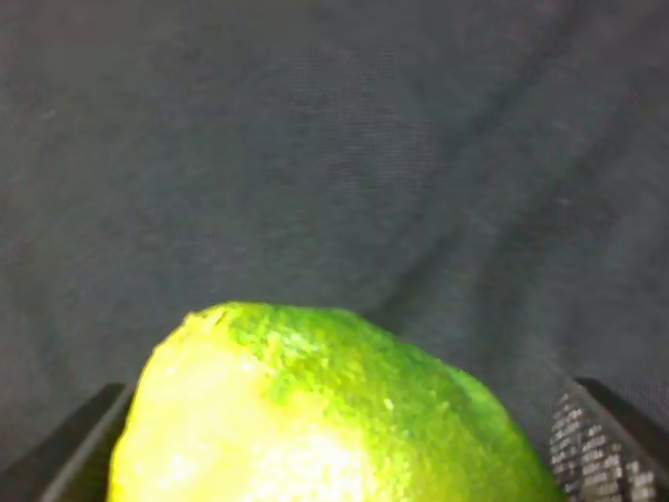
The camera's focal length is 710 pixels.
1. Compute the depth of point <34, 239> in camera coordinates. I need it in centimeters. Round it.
roughly 33 cm
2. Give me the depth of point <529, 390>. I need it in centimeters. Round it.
roughly 33 cm
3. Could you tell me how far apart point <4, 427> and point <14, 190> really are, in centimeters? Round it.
roughly 11 cm
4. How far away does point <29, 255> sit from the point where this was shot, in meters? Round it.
roughly 0.33 m
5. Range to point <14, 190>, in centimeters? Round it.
roughly 32 cm
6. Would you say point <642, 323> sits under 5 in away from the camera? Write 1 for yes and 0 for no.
0
